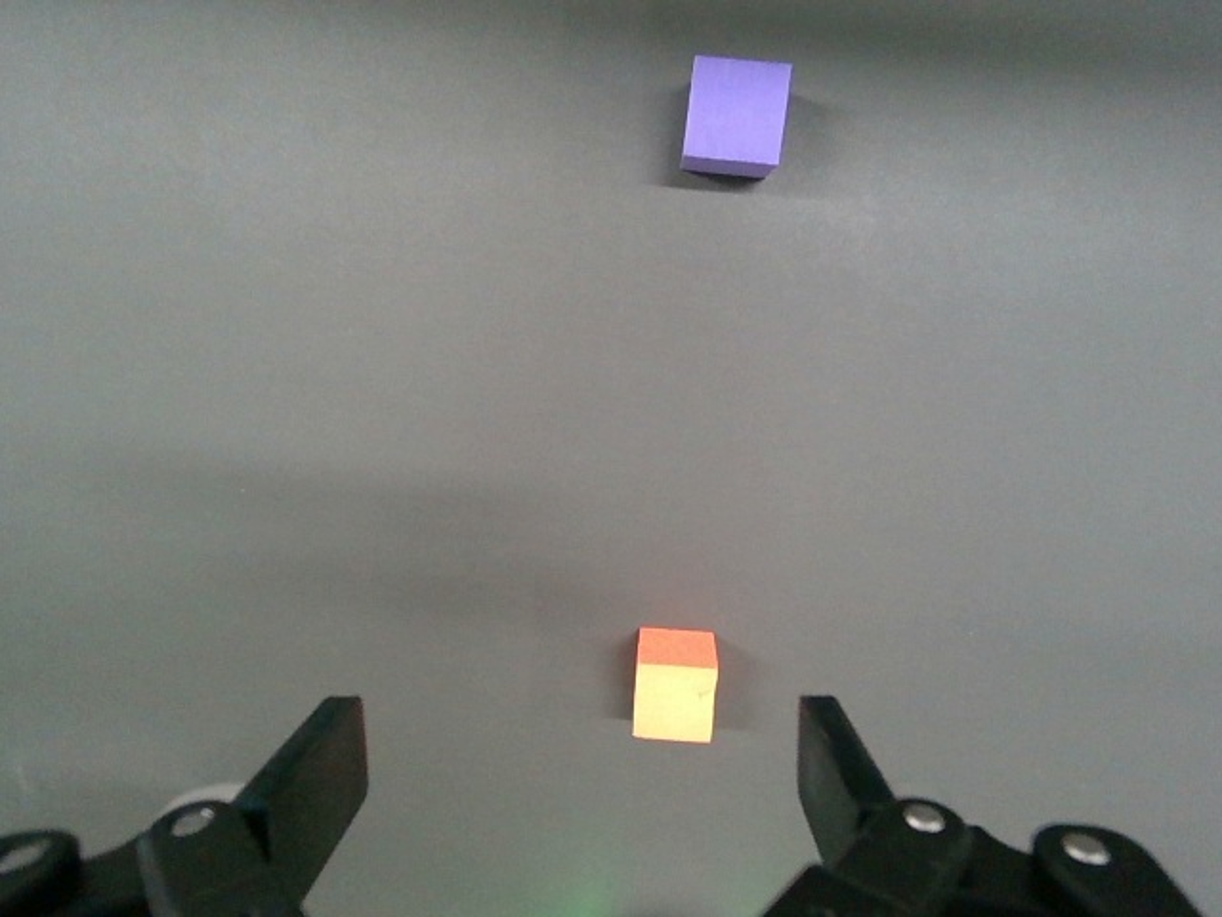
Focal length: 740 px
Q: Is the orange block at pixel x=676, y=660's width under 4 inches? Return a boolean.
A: True
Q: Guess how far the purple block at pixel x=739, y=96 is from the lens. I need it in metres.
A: 0.466 metres.
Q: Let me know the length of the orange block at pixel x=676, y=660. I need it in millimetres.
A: 82 millimetres.
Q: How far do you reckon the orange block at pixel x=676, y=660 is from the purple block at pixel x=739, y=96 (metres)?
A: 0.395 metres.
